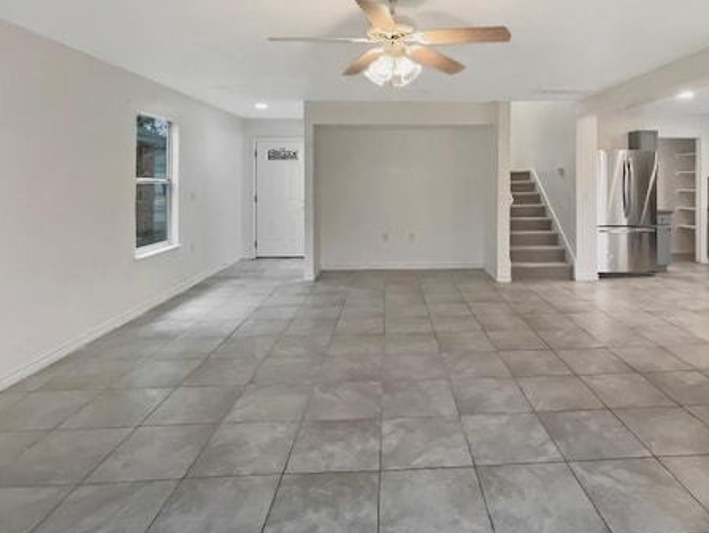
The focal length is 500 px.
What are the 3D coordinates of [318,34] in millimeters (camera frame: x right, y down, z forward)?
(-251, -1664, 3499)

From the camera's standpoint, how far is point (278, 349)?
4110 mm

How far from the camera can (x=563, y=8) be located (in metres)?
2.83

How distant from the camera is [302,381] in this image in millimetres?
3440

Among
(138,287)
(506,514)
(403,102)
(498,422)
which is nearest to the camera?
(506,514)

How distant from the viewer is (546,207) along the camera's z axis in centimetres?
763

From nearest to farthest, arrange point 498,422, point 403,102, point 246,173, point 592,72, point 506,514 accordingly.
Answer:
point 506,514, point 498,422, point 592,72, point 403,102, point 246,173

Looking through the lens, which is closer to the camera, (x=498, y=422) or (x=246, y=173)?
(x=498, y=422)

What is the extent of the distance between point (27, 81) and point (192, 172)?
10.2 ft

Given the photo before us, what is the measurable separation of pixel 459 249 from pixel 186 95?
4.37 m

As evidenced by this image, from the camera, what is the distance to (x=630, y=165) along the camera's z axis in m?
6.48

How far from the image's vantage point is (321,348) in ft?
13.5

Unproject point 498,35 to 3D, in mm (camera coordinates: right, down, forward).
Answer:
(787, -1259, 2557)

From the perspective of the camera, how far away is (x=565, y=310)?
197 inches

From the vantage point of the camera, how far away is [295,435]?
272cm

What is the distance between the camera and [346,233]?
7808mm

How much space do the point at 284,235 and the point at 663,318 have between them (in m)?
6.14

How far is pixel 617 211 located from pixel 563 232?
783 millimetres

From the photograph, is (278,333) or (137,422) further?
(278,333)

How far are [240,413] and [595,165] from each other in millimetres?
5538

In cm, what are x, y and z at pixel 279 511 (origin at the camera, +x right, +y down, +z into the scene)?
(-29, 97, 210)

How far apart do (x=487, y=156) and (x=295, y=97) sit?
2844 mm
